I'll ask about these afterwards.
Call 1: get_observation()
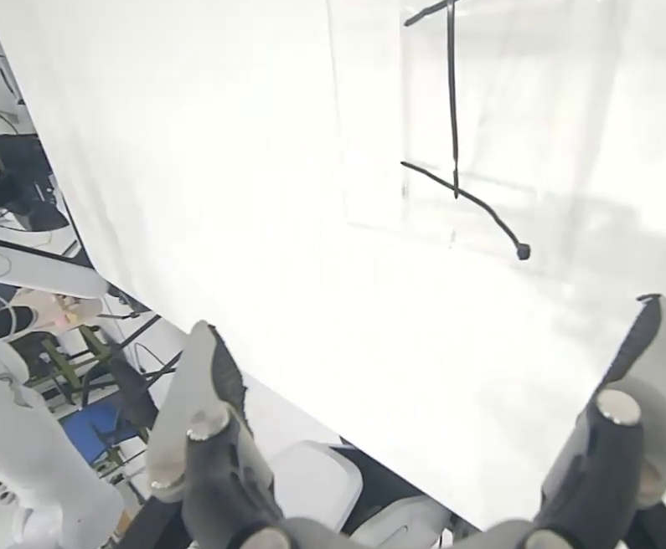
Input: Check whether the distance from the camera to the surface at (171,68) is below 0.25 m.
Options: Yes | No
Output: No
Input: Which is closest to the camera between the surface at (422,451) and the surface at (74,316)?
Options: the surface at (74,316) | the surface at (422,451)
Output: the surface at (422,451)
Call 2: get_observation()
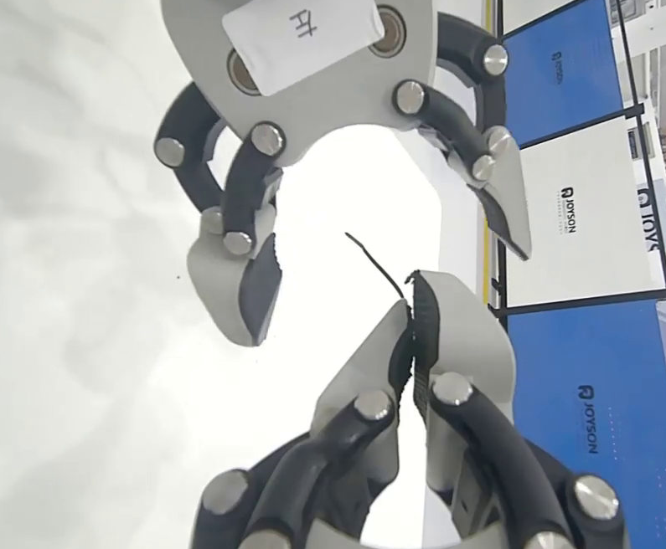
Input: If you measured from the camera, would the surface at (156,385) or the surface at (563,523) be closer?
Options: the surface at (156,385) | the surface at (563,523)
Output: the surface at (563,523)
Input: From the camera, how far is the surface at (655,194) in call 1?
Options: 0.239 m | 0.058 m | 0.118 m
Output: 0.118 m
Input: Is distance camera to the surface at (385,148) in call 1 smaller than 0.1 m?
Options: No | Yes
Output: No
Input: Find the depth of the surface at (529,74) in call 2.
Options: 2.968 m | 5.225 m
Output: 2.968 m
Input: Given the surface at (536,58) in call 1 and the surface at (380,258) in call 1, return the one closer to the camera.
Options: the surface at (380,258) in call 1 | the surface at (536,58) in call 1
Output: the surface at (536,58) in call 1
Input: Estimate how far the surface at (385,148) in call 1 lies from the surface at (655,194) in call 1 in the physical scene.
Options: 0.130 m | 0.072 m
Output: 0.130 m
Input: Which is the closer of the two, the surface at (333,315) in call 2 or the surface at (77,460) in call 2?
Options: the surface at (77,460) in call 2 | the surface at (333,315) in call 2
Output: the surface at (77,460) in call 2
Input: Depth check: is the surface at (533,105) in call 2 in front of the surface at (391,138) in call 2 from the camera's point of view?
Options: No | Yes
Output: No
